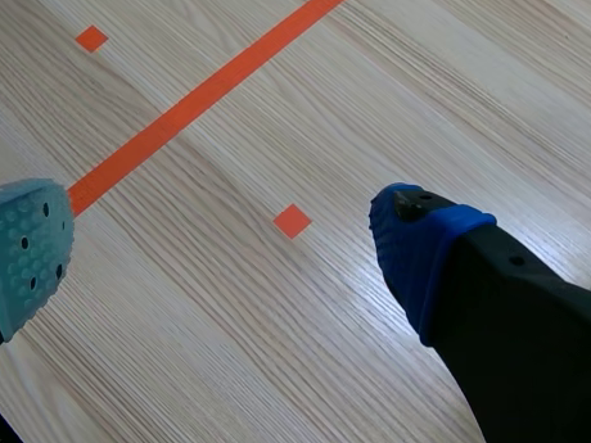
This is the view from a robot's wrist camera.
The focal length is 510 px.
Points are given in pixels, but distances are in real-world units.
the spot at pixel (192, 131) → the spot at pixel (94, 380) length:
18.0 cm
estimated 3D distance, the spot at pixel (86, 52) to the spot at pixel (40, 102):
5.5 cm
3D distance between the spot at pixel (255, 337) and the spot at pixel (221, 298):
3.2 cm
